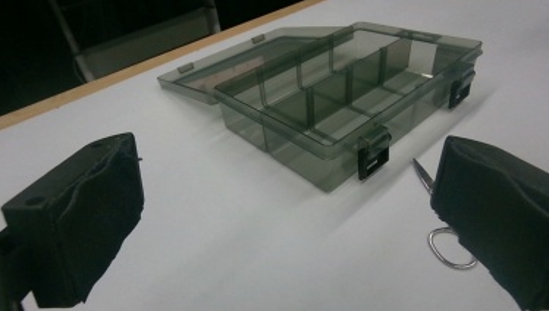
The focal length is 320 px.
Is the separation between the box at (342, 103) and the camera under 0.2 m? (yes/no) No.
Which one's nearer, point (35, 60) or point (128, 63)? point (35, 60)
What depth would a depth sensor at the camera report for point (232, 13) (m)? 1.968
What's the distance from my viewpoint to point (513, 50) (m)? 0.356
From the camera's viewpoint, is point (364, 148) closer in than point (184, 37)? (yes/no) Yes.
